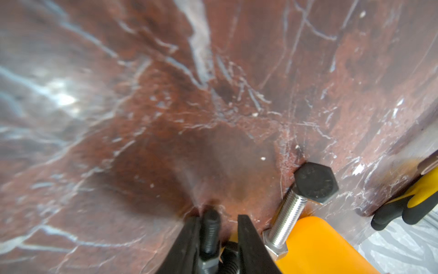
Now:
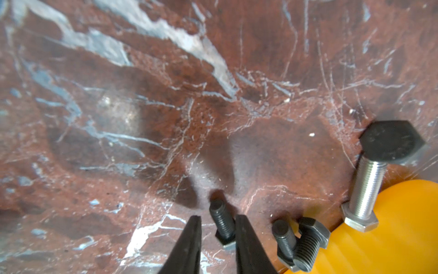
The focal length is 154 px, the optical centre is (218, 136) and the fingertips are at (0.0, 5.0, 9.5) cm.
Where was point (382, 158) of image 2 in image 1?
[309, 195]
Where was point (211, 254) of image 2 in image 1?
out of view
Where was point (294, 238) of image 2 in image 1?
[217, 265]
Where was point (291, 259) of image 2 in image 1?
out of view
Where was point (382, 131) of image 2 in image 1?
[312, 171]
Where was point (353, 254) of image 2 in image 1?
out of view
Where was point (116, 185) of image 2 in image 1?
out of view
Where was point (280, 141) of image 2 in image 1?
[234, 156]
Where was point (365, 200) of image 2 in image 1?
[284, 230]
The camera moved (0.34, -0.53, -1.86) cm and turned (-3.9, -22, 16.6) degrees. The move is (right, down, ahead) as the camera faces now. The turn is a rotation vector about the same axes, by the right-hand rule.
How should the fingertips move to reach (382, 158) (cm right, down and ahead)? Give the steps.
Same point in image 1: (309, 195)
Lens distortion: small
Without the rotation = (309, 195) rotated by (3.9, 22, -16.6) degrees = (435, 156)
Shift in x = 435 - 382 = 53 px
Pixels from centre = 435 - 218 = 217 px
Depth = (focal length · move right - pixels from centre · move ahead) / shift = (154 · 0.34 - 217 · (-1.86)) / 53 = (52.36 - (-403.62)) / 53 = 455.98 / 53 = 8.6 cm
Right of the camera = (x - centre x) · depth / focal length = (382 - 218) · 8.6 / 154 = 9.2 cm
Down from the camera = (y - centre y) · depth / focal length = (158 - 136) · 8.6 / 154 = 1.2 cm
From the fingertips = (right, down, depth) - fingertips = (9.2, 1.2, 8.6) - (0.0, 5.0, 9.5) = (9.2, -3.8, -0.9) cm
Between the fingers? no
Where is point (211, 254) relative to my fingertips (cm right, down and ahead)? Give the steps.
Same point in image 1: out of view, so can't triangulate
Depth ≈ 13.6 cm
Right of the camera ≈ -0.6 cm
Down from the camera ≈ 9.8 cm
From the fingertips = (right, down, depth) - fingertips = (-0.6, 9.8, 13.6) - (0.0, 5.0, 9.5) = (-0.6, 4.8, 4.1) cm
Between the fingers? no
